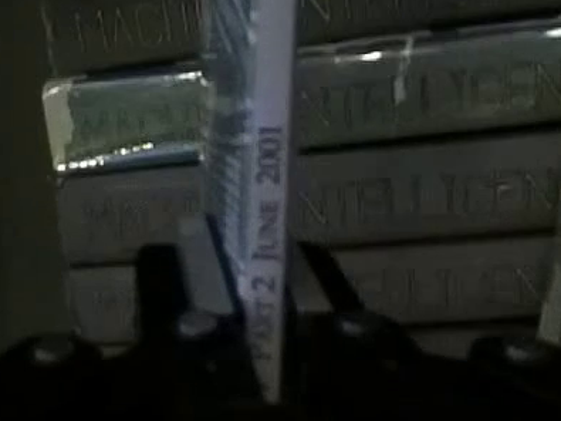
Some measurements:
Q: Is pixel 19,302 further away from the camera than pixel 469,185?
A: Yes.
Q: Depth of pixel 317,208 from the viewer?
A: 0.416 m.
Q: Please report the distance between the lens and pixel 401,39.
A: 0.394 m.
Q: How long would a straight line from pixel 502,181 to pixel 456,155 be?
A: 0.019 m.
Q: If I drew a straight line from pixel 317,208 to pixel 469,185, how long would it be?
A: 0.058 m.
